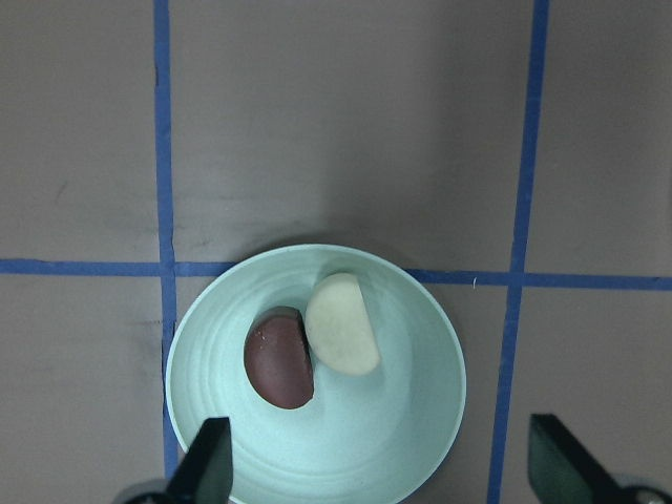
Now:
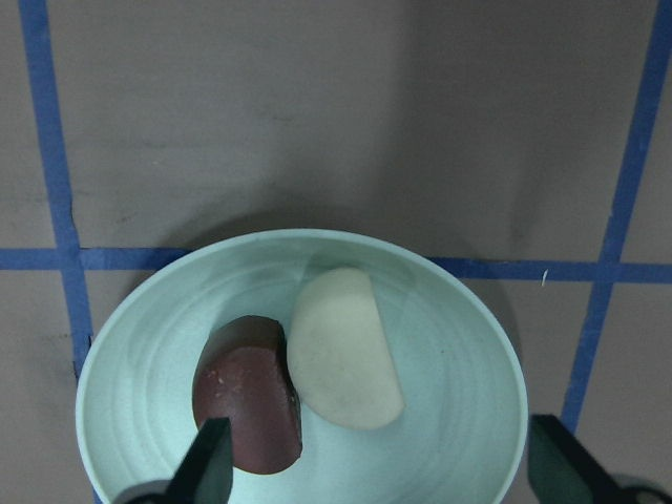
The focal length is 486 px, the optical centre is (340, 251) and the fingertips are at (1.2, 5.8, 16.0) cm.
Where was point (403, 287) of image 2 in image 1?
[380, 287]
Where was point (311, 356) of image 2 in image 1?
[320, 321]
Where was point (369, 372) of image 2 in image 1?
[356, 332]
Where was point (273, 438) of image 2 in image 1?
[294, 381]
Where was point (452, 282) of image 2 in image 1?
[411, 281]
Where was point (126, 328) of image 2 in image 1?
[202, 312]
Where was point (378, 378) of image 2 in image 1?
[362, 337]
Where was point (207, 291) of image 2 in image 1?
[253, 290]
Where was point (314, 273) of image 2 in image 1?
[322, 277]
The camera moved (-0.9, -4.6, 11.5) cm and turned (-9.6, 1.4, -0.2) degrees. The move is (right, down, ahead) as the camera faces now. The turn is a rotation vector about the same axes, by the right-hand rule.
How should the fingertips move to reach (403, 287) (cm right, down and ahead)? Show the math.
In image 1: (380, 287)
Lens distortion: small
Without the rotation = (380, 287) rotated by (9.6, -1.4, 0.2) degrees = (368, 205)
Parallax in y = 205 - 287 = -82 px
Pixels from centre = 205 - 251 = -46 px
Depth = (focal length * move down - pixels from centre * move ahead) / parallax = (486 * (-4.6) - (-46) * 11.5) / (-82) = (-2235.6 - (-529)) / (-82) = -1706.6 / (-82) = 20.8 cm
Right of the camera = (x - centre x) * depth / focal length = (403 - 340) * 20.8 / 486 = 2.7 cm
Down from the camera = (y - centre y) * depth / focal length = (287 - 251) * 20.8 / 486 = 1.5 cm
Offset = (right, down, depth) - fingertips = (2.7, 1.5, 20.8) - (1.2, 5.8, 16.0) = (1.5, -4.3, 4.8) cm
Between the fingers? no
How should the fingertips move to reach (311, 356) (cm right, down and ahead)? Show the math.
In image 1: (320, 321)
Lens distortion: small
Without the rotation = (320, 321) rotated by (9.6, -1.4, 0.2) degrees = (308, 239)
Parallax in y = 239 - 356 = -117 px
Pixels from centre = 239 - 251 = -12 px
Depth = (focal length * move down - pixels from centre * move ahead) / parallax = (486 * (-4.6) - (-12) * 11.5) / (-117) = (-2235.6 - (-138)) / (-117) = -2097.6 / (-117) = 17.9 cm
Right of the camera = (x - centre x) * depth / focal length = (311 - 340) * 17.9 / 486 = -1.1 cm
Down from the camera = (y - centre y) * depth / focal length = (356 - 251) * 17.9 / 486 = 3.9 cm
Offset = (right, down, depth) - fingertips = (-1.1, 3.9, 17.9) - (1.2, 5.8, 16.0) = (-2.3, -1.9, 1.9) cm
Between the fingers? no
